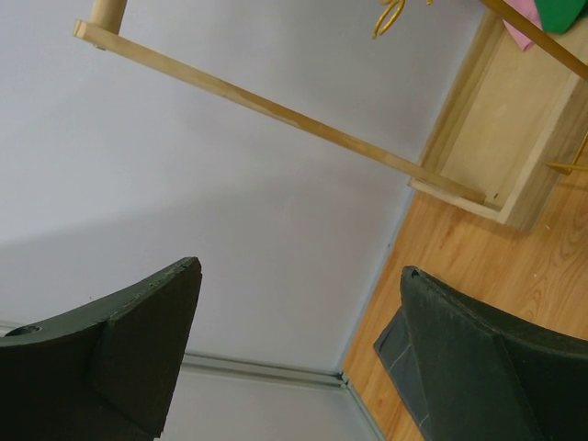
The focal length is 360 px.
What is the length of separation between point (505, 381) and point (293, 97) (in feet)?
2.106

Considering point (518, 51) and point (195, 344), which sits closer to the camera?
point (518, 51)

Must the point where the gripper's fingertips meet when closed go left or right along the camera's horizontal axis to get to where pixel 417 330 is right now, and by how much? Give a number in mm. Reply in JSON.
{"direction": "right", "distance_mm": 42}

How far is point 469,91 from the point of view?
63.6 cm

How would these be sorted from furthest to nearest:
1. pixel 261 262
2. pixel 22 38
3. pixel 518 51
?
pixel 261 262 > pixel 518 51 > pixel 22 38

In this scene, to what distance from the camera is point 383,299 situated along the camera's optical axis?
729 millimetres

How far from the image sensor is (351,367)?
2.514 feet

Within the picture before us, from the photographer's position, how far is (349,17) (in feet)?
2.112

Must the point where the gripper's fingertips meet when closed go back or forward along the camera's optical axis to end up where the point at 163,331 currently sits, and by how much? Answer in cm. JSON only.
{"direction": "back", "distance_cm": 3.7}

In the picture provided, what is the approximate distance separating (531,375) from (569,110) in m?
0.493

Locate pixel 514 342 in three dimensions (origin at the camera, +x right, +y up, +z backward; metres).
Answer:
(0.043, -0.024, -0.071)

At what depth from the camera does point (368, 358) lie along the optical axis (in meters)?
0.721

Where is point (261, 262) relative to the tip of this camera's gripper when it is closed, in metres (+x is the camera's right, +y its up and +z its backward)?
(-0.077, -0.059, -0.574)

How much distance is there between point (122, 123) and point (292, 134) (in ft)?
0.959

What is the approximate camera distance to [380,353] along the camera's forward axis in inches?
24.53

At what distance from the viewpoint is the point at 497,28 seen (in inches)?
24.13

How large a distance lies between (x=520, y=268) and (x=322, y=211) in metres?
0.366

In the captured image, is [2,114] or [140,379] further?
[2,114]

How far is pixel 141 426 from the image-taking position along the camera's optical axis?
98 millimetres

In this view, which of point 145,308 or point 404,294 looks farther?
point 404,294

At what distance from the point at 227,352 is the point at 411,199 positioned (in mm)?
503

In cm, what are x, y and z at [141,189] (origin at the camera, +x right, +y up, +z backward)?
(-27.8, 6.0, -62.7)

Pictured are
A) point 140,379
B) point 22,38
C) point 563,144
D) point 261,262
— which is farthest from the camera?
point 261,262

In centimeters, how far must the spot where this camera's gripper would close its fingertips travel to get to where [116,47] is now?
35.2

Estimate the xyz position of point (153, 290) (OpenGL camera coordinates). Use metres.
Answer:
(-0.043, -0.020, -0.106)

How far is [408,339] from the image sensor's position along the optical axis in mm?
582

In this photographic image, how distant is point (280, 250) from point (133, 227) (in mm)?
277
